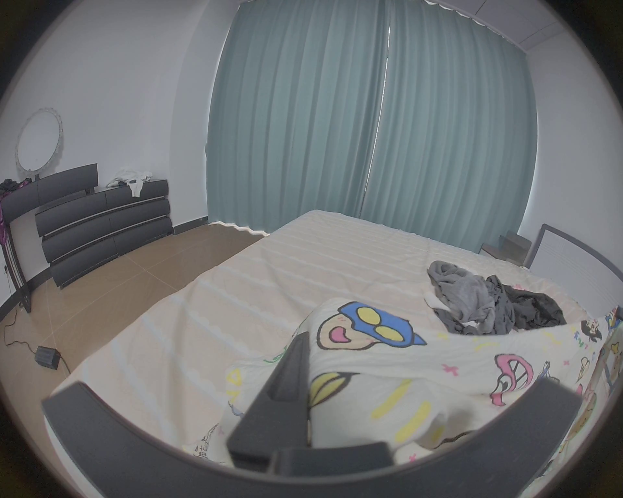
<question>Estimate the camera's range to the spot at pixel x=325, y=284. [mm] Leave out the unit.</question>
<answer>408</answer>
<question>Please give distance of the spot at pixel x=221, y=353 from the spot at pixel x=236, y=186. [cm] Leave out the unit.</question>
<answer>172.8</answer>
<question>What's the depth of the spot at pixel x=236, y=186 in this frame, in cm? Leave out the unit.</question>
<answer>159.5</answer>
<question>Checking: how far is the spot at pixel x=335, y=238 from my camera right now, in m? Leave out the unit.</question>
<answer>0.723</answer>
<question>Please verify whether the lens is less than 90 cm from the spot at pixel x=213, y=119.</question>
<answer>Nope</answer>
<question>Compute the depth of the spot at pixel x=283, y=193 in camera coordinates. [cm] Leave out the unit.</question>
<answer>149.9</answer>
